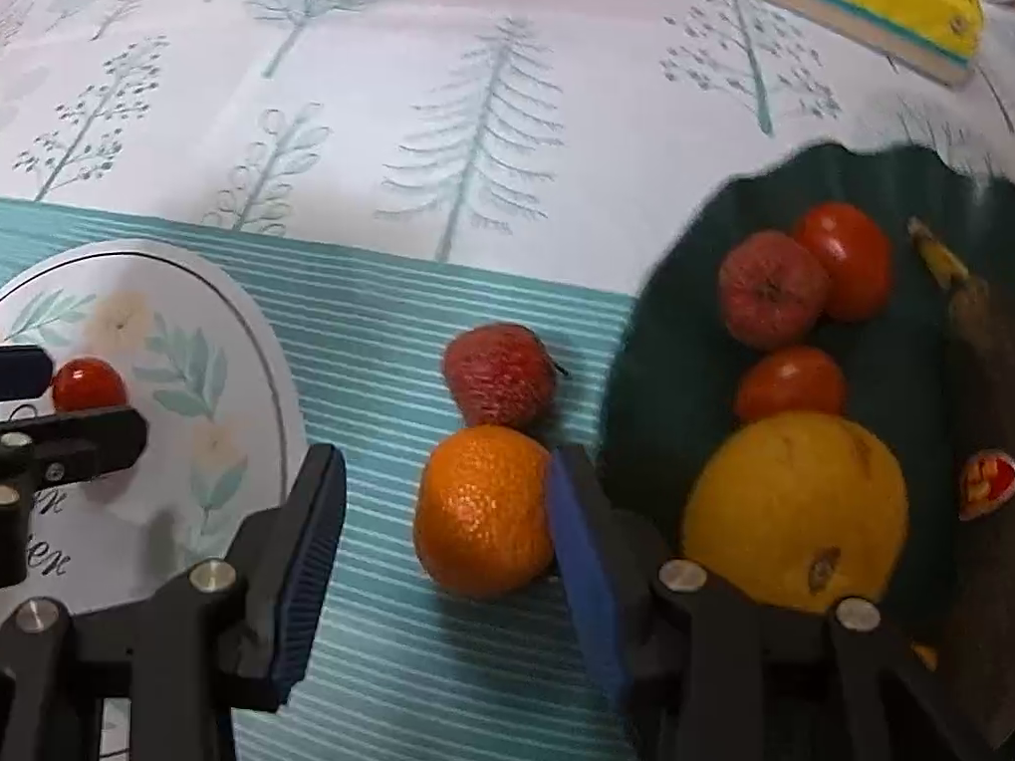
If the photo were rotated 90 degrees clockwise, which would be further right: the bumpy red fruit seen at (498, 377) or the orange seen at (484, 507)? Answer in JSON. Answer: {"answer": "the bumpy red fruit"}
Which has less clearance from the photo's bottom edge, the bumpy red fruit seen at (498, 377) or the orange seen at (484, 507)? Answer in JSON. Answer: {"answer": "the orange"}
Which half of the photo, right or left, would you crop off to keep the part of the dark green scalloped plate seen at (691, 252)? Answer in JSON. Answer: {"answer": "left"}
